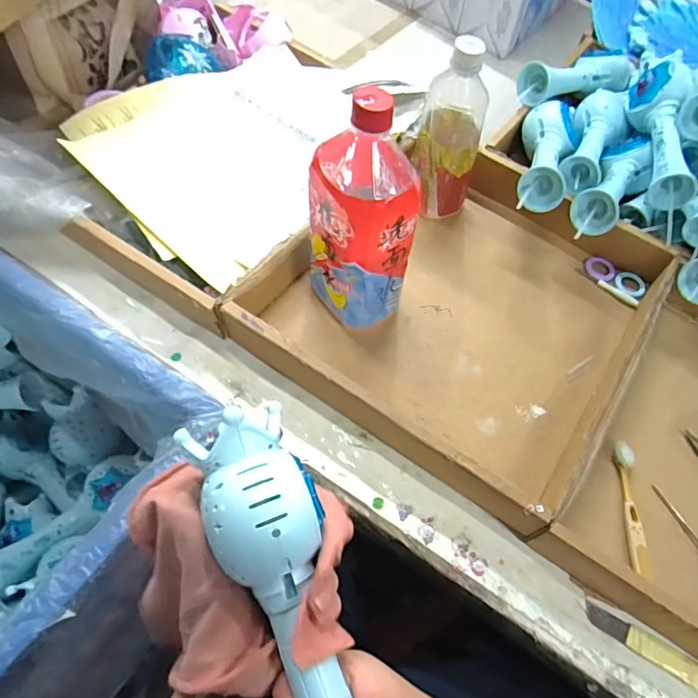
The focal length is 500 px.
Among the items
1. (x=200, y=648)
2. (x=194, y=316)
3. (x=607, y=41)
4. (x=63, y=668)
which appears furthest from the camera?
(x=607, y=41)

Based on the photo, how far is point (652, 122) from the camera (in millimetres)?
588

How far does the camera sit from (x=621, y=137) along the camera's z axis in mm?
626

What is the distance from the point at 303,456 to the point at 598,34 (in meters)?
0.807

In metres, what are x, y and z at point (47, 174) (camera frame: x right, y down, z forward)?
(-0.285, -0.164, 0.531)

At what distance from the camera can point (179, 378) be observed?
1.513ft

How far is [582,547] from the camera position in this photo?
371 millimetres

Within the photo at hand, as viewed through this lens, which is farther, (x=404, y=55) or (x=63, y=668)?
(x=404, y=55)

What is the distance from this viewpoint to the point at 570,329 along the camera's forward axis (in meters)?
0.542

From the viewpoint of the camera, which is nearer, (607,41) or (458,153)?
(458,153)

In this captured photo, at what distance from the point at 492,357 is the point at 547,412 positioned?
80 millimetres

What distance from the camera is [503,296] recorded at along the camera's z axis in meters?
0.554

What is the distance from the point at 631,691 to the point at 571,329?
0.351m

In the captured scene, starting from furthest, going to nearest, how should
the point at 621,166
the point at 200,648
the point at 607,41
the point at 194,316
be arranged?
the point at 607,41, the point at 621,166, the point at 194,316, the point at 200,648

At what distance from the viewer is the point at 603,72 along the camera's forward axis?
0.698 meters

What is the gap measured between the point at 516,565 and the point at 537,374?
7.75 inches

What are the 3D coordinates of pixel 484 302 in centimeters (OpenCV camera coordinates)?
(15.5, -5.1, 55.2)

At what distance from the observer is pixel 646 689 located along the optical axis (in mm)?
359

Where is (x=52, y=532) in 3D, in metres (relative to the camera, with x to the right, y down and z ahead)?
(-0.360, 0.229, 0.643)

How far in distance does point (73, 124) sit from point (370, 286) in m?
0.368

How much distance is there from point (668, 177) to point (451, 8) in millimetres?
480

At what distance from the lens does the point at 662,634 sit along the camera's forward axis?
378 millimetres

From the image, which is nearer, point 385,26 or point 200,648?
point 200,648
